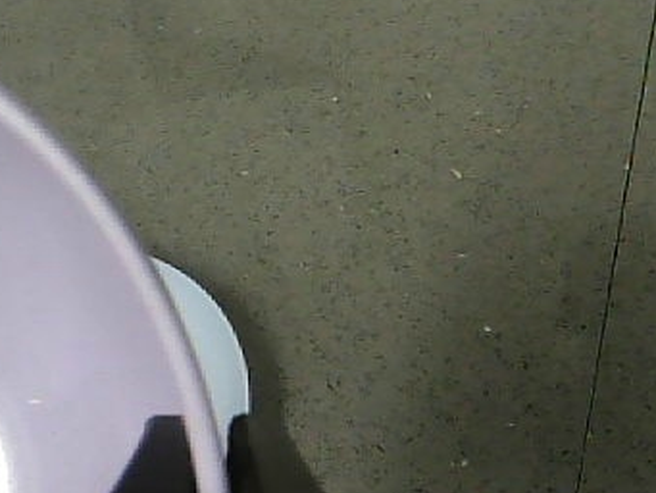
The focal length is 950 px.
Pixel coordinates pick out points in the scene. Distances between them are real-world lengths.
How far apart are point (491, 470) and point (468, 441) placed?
0.02m

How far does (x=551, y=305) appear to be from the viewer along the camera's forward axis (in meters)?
0.51

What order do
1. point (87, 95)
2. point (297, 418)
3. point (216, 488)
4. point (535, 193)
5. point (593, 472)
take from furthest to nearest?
point (87, 95) → point (535, 193) → point (297, 418) → point (593, 472) → point (216, 488)

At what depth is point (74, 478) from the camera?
150mm

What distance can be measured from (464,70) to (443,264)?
15.8cm

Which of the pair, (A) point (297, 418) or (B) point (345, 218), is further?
(B) point (345, 218)

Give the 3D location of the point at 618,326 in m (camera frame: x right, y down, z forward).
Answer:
(0.144, 0.040, 0.500)

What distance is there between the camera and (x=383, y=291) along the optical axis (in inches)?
20.78

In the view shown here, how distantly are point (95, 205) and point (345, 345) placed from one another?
0.40m

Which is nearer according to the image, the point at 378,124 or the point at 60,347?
the point at 60,347

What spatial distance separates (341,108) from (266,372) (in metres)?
0.20

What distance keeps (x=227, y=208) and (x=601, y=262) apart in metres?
0.21

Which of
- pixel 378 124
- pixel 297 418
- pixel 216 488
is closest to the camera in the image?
pixel 216 488

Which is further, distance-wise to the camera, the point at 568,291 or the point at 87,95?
the point at 87,95

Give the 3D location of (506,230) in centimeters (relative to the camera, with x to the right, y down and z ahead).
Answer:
(9.8, -0.9, 54.6)

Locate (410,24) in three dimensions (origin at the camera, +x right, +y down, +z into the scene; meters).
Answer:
(0.056, -0.153, 0.665)

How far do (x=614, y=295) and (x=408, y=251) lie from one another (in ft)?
0.35

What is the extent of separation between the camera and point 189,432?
4.20 inches

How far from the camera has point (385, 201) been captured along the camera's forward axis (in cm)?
56.9

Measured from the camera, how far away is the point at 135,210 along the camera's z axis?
0.58 metres

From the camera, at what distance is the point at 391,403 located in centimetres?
48.5

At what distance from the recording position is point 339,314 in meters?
0.52

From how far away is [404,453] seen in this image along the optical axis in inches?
18.43
